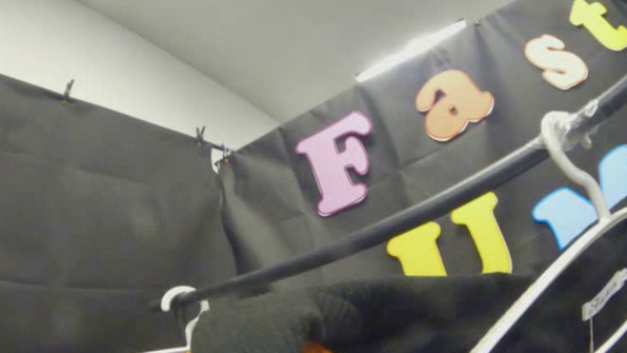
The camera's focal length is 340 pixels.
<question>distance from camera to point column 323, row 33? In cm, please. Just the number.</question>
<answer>247.9</answer>
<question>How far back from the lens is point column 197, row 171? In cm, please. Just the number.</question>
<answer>140.5</answer>
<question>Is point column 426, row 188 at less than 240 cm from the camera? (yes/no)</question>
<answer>Yes.</answer>
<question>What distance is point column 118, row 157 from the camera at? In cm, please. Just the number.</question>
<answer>107.1</answer>
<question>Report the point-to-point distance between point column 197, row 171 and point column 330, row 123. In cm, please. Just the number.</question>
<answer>62.1</answer>
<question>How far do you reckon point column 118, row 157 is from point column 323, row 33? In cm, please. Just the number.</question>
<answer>203.6</answer>
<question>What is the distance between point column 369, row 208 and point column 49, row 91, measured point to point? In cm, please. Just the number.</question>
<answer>124.1</answer>
